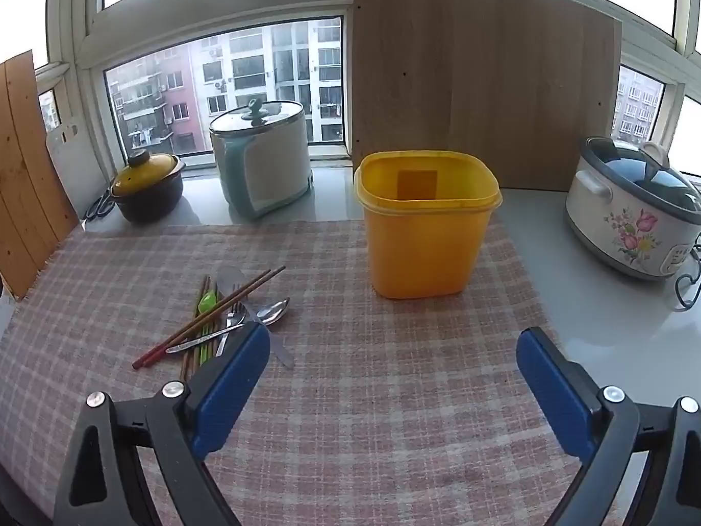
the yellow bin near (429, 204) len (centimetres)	17.2
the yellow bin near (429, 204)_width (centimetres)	12.2
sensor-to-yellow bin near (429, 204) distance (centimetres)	27.4
